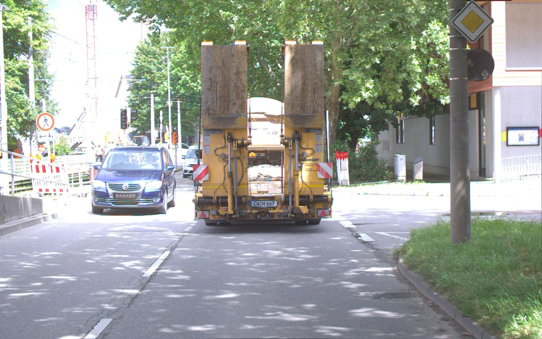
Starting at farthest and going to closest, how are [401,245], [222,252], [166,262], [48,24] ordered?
[48,24], [401,245], [222,252], [166,262]

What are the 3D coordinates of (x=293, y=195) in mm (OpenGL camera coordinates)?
(434, -530, -17363)

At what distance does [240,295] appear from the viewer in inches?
405

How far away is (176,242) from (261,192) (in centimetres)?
231

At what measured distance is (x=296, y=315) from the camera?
9125mm

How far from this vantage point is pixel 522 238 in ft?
43.0

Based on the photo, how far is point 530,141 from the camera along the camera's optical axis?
3926cm

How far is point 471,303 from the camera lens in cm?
847

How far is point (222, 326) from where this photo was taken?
27.9 ft

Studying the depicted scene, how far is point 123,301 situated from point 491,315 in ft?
12.8

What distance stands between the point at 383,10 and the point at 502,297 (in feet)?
97.8

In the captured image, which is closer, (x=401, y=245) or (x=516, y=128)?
(x=401, y=245)

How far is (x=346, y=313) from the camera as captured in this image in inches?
365

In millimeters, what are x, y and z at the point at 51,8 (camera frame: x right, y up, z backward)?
(-13699, 9858, -60963)

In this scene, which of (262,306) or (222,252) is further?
(222,252)

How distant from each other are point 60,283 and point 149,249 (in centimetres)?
385

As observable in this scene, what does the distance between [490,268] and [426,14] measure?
2524 centimetres

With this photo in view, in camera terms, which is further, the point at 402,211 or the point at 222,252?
the point at 402,211

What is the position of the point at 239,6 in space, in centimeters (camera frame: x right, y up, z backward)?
(-142, 757, -4617)

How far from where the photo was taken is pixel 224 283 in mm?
11273

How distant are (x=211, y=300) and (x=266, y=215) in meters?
7.51

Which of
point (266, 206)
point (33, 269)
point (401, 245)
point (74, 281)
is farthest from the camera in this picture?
point (266, 206)

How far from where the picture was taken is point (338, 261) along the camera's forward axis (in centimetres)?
1352
